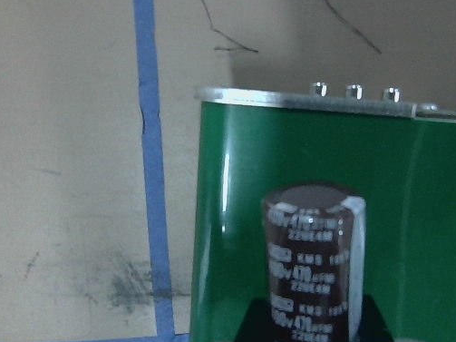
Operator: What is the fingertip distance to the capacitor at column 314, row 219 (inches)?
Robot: 2.3
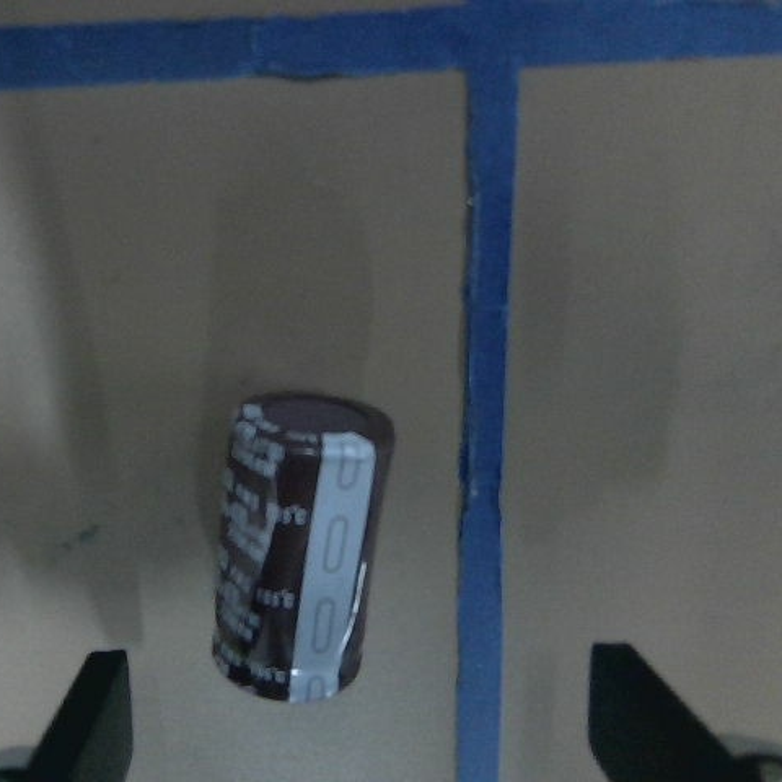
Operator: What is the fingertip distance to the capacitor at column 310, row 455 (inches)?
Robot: 2.4
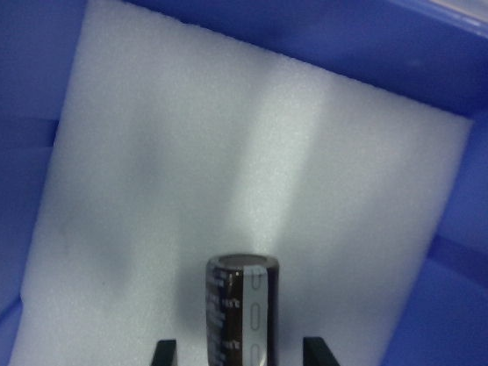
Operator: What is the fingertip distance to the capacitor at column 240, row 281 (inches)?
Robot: 1.3
